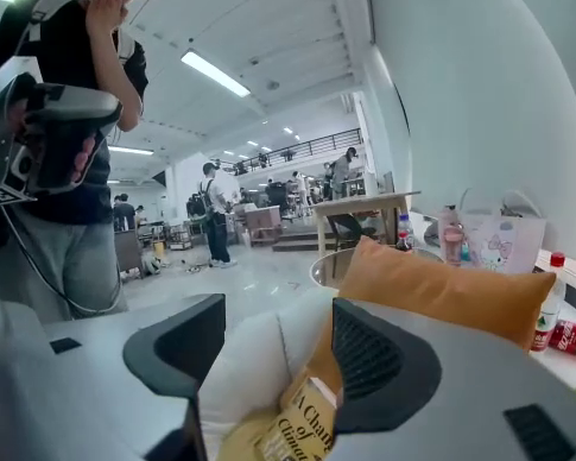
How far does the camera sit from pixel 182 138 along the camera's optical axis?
3.714 m

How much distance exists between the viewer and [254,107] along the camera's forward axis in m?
2.930

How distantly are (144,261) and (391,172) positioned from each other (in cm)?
374.1

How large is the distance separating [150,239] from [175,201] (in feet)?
5.178

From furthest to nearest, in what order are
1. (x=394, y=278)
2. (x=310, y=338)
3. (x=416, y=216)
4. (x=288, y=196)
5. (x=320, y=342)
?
(x=288, y=196), (x=416, y=216), (x=310, y=338), (x=320, y=342), (x=394, y=278)

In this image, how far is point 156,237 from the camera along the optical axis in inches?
179.78

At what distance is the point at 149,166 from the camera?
429.0 centimetres

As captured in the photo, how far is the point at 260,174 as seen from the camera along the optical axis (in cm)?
463.5

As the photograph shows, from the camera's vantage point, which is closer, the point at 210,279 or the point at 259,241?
the point at 210,279

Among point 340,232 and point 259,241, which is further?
point 259,241

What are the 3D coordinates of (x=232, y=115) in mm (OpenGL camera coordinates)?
(-1222, 2527, -3376)

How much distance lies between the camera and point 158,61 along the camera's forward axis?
4.493 ft

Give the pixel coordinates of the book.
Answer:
(299,441)

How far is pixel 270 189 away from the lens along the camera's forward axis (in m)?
4.293

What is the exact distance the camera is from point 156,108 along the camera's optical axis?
2.337 meters

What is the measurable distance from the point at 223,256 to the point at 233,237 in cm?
181.2

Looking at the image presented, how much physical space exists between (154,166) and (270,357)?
19.267 ft

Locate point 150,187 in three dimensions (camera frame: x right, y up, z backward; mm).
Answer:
(-4278, 1274, -4574)
